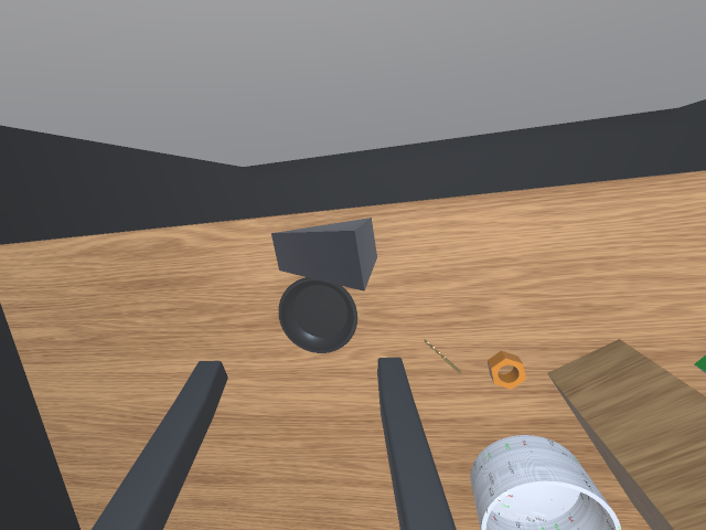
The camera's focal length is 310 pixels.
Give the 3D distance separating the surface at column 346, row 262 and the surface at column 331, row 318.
~0.145 m.
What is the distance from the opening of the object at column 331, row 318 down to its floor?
~0.013 m.
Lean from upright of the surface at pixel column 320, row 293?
~90 deg.
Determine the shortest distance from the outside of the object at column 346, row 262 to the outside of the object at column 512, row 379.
~0.167 m.
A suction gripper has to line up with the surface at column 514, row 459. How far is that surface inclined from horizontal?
~88 deg.
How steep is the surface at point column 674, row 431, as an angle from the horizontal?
~90 deg.
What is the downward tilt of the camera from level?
~75 deg.
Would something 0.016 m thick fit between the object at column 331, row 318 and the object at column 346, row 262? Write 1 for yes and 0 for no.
0
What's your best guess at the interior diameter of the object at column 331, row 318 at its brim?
~0.085 m.
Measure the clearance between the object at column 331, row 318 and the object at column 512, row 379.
~0.149 m.
